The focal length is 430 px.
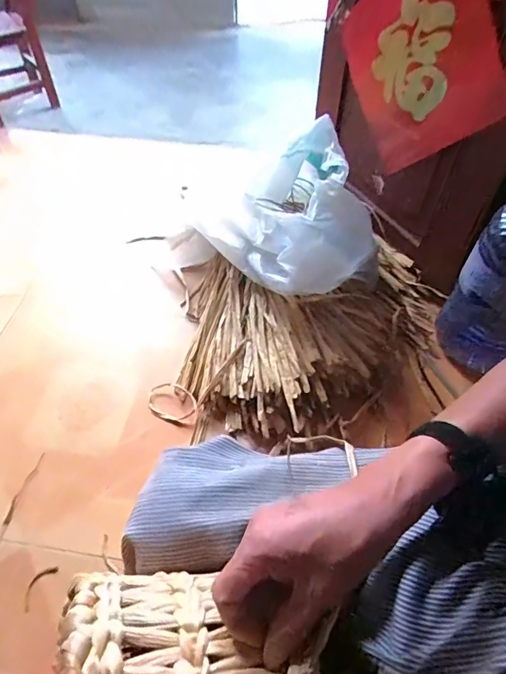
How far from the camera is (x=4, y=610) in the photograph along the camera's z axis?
774 millimetres

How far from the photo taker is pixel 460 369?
42.65 inches

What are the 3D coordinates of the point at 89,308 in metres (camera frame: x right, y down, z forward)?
(-0.448, -0.078, 1.182)

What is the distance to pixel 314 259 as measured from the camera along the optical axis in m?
0.962

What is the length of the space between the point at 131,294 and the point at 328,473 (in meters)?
0.915

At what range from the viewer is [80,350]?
1105 millimetres

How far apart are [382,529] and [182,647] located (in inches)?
6.40

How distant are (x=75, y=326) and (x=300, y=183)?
27.60 inches

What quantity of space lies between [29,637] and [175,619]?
0.634m

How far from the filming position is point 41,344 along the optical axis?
1068 millimetres

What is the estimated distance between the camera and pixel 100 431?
3.215 feet

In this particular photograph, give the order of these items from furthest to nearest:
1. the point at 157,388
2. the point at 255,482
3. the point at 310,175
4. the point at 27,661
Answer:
1. the point at 310,175
2. the point at 157,388
3. the point at 27,661
4. the point at 255,482

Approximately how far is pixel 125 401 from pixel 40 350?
245mm

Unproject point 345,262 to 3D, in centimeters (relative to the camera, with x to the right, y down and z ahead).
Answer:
(22.3, -17.9, 103.7)

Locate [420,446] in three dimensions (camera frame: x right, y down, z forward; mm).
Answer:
(131, 85, 337)

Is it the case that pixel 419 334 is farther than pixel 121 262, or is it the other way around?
pixel 121 262

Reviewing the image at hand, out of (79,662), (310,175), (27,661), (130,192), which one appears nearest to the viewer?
(79,662)

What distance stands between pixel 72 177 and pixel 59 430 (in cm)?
110.9

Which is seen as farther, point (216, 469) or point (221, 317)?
point (221, 317)

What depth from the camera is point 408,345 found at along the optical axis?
42.22 inches

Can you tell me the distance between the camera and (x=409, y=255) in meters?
1.231

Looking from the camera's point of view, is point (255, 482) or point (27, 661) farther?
point (27, 661)

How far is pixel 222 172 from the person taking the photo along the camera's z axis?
1465 millimetres
